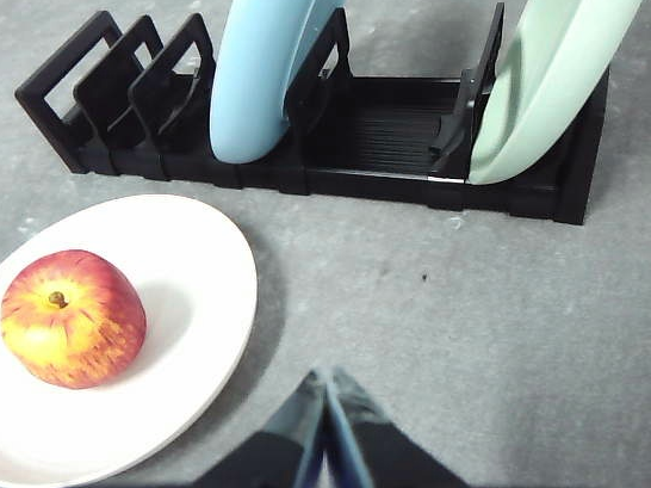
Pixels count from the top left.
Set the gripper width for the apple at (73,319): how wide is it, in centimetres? 7.5 cm.
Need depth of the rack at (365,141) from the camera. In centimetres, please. 39.6 cm.
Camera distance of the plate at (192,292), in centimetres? 34.5 cm.
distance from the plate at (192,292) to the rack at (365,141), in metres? 0.167 m.
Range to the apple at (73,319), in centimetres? 27.0 cm.
